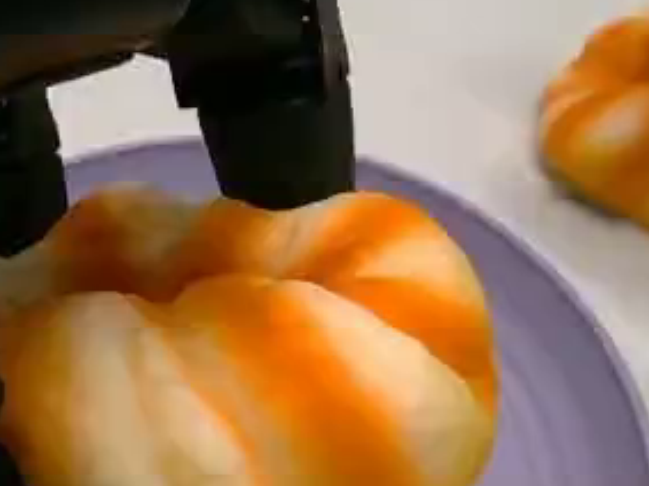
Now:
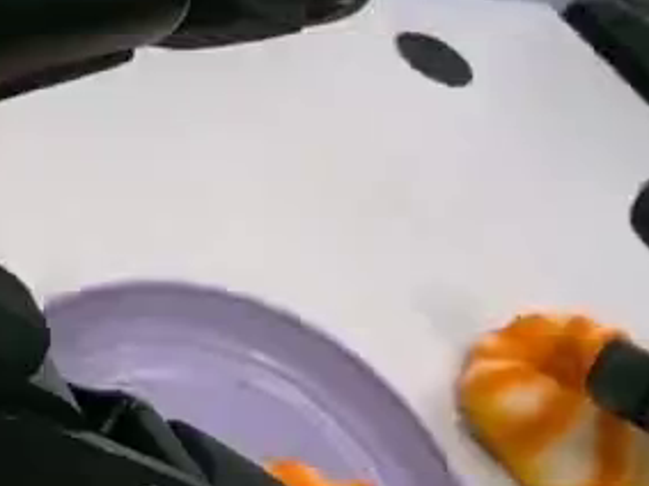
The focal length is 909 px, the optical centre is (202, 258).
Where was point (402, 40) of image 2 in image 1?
out of view
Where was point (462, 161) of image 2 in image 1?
out of view
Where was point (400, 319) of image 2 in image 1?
[438, 101]
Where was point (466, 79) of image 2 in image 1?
out of view
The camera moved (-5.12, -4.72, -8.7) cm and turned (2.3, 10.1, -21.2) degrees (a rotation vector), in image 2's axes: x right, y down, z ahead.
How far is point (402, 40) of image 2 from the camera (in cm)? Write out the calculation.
Match in image 1: out of view, so can't triangulate
Estimated depth ≈ 57.8 cm
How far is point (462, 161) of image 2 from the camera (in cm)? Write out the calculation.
Match in image 1: out of view, so can't triangulate
Estimated depth ≈ 51.0 cm
